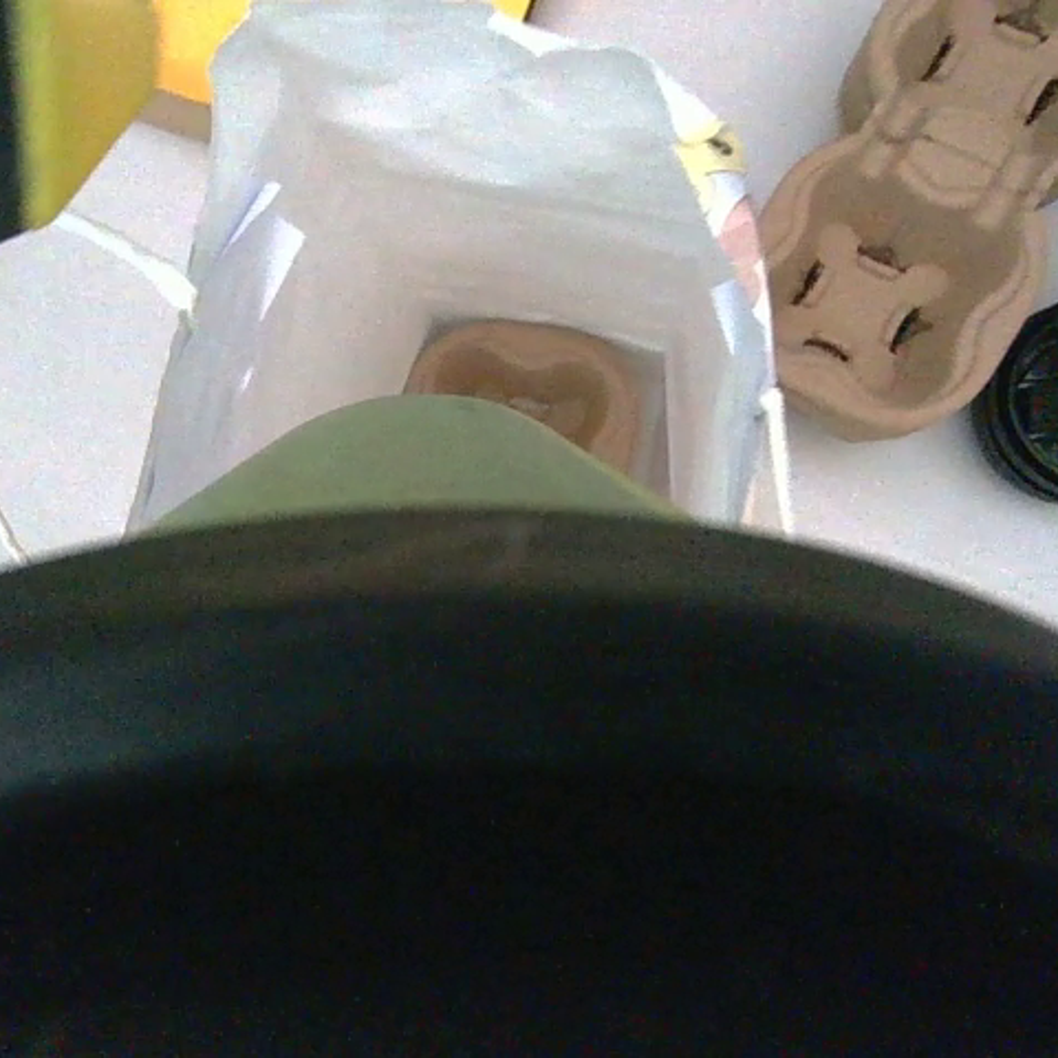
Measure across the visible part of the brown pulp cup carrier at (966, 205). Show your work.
Real span ≈ 8.6 cm
Edge pixels: (848, 135), (1043, 251)
Span in pixels = sqrt((1043 - 848)^2 + (251 - 135)^2) = 227 px
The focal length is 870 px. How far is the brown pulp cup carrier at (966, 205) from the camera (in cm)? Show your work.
Depth = focal length * real span / span in pixels = 870 * 8.6 / 227 = 33.0 cm
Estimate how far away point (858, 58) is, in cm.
35.3
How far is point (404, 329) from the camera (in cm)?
36.6
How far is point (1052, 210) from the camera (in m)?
0.400
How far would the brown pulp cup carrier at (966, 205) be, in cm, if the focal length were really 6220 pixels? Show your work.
Depth = focal length * real span / span in pixels = 6220 * 8.6 / 227 = 235.6 cm
